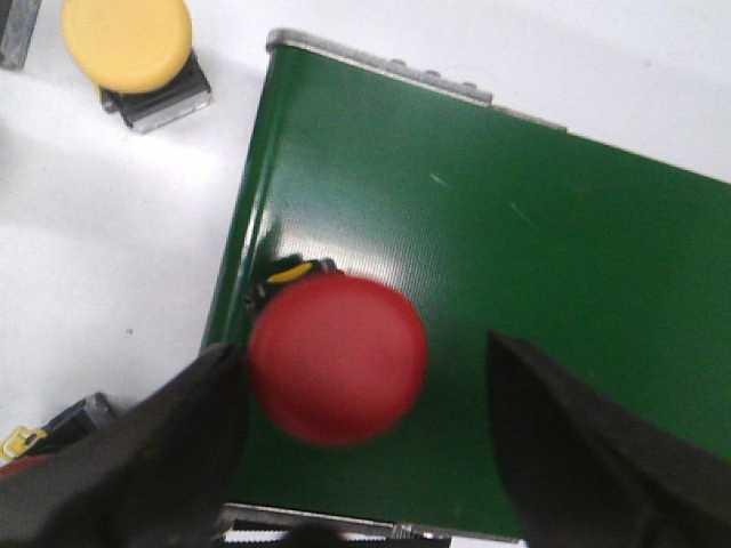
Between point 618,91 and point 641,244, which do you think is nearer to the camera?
point 641,244

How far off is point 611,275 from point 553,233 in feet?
0.10

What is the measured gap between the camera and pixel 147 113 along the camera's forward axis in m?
0.22

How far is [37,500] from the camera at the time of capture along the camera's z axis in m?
0.06

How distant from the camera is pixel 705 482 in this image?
0.217 ft

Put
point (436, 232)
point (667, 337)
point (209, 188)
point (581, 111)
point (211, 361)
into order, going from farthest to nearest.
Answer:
point (581, 111), point (209, 188), point (667, 337), point (436, 232), point (211, 361)

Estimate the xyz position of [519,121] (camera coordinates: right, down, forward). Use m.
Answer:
(0.056, -0.047, 0.206)

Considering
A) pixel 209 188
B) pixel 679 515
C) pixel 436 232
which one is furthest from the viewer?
pixel 209 188

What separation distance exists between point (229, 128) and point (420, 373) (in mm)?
165

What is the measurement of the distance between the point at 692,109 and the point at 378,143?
20.4 centimetres

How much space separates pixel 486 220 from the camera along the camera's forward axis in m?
0.20

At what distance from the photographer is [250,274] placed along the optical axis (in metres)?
0.19

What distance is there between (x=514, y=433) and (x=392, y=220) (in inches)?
4.04

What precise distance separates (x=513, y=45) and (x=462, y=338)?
0.16 meters

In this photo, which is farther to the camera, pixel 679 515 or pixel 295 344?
pixel 295 344

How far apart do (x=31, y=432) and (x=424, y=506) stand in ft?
0.47

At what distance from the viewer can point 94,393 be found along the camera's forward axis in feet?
0.79

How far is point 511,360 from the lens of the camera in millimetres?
111

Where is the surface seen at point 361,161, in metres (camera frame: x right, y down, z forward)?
(-0.002, -0.030, 0.195)

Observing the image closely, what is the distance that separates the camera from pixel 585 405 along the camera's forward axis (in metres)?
0.09

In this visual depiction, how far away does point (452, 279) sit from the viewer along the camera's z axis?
8.00 inches

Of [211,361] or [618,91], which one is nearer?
[211,361]

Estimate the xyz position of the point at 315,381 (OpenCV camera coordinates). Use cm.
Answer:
(-1.1, 2.9, 12.2)
